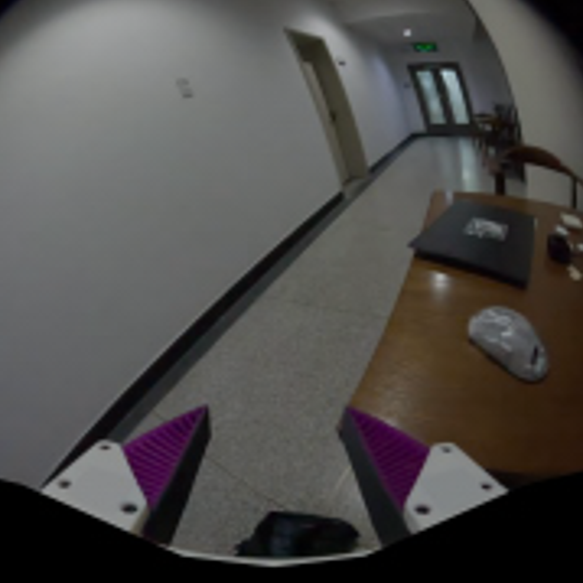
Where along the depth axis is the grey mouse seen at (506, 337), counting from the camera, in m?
0.244
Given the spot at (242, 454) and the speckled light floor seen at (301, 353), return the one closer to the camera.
spot at (242, 454)
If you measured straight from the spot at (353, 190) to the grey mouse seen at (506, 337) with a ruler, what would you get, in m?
3.493
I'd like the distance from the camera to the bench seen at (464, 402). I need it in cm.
23.6
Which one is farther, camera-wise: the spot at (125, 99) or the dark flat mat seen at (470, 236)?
spot at (125, 99)
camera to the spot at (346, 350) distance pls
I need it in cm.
138.5
